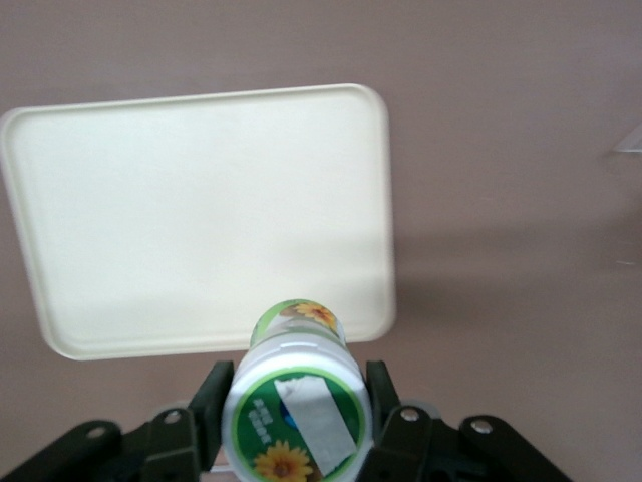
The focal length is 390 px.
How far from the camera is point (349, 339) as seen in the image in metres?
0.43

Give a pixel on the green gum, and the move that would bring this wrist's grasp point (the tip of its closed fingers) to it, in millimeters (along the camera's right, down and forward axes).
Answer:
[296,403], offset (0, 2, -23)

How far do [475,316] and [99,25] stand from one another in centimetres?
49.1

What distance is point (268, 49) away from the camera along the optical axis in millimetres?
375

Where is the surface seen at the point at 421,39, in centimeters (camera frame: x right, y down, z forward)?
(9.4, -19.7, 37.5)

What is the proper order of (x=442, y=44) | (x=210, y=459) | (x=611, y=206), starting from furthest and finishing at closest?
(x=611, y=206)
(x=442, y=44)
(x=210, y=459)

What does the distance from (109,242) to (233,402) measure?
1.139ft

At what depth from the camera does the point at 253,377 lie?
13.1 cm

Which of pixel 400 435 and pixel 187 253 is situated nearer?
pixel 400 435

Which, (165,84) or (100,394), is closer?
(165,84)

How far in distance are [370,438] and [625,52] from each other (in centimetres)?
45.1

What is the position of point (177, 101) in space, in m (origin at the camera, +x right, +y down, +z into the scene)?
(-0.148, -0.139, 0.382)

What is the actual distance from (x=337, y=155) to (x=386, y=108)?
0.220 ft

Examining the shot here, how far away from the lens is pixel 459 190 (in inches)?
15.98

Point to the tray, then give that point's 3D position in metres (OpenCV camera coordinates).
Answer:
(202, 216), at (-0.130, -0.026, 0.406)

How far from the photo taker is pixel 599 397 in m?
0.46

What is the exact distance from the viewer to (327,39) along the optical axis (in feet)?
1.23

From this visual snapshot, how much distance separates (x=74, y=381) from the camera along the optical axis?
17.50 inches

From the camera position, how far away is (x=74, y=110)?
1.253 feet
